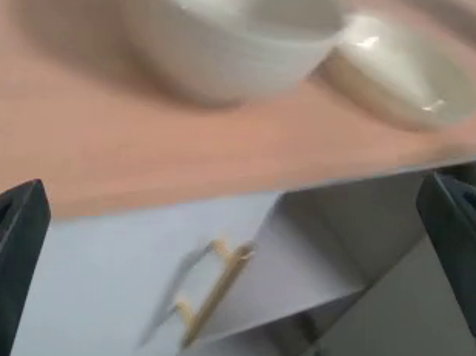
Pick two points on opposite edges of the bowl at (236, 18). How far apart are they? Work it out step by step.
Real size ≈ 13.9 cm
Edge pixels: (124, 18), (342, 18)
Size in the image = 342 - 124 = 218 px
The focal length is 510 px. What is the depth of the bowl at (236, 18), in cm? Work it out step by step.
Distance = focal length × real size / size in the image = 510 × 13.9 / 218 = 32.5 cm
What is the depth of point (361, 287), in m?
0.794
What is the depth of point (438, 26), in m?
0.645
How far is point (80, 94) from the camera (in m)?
0.275
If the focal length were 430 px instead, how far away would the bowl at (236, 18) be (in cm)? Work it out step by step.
Distance = focal length × real size / size in the image = 430 × 13.9 / 218 = 27.4 cm
